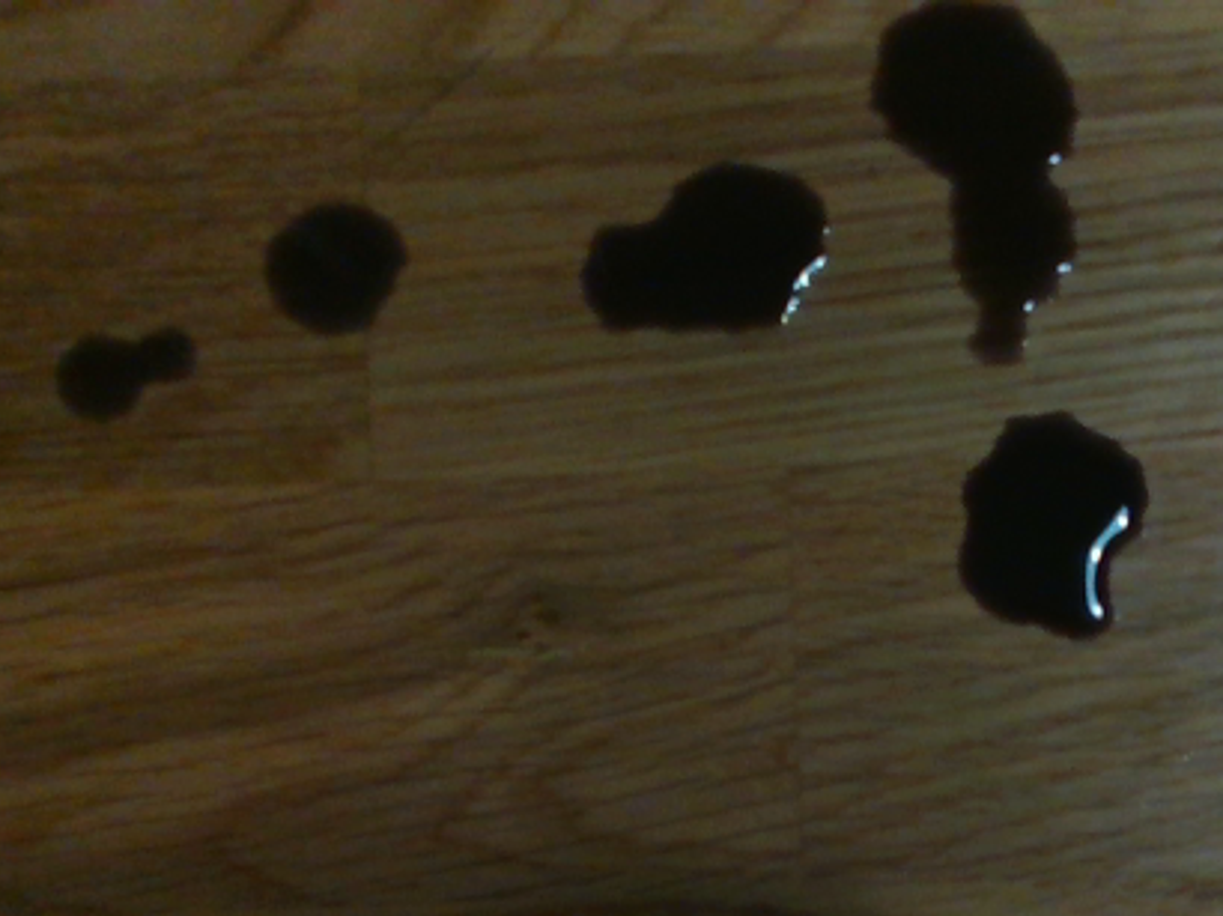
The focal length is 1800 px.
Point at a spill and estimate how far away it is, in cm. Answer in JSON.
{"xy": [735, 252], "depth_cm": 23.1}
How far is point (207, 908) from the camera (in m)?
0.227
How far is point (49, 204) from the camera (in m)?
0.231
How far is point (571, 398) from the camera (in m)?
0.230
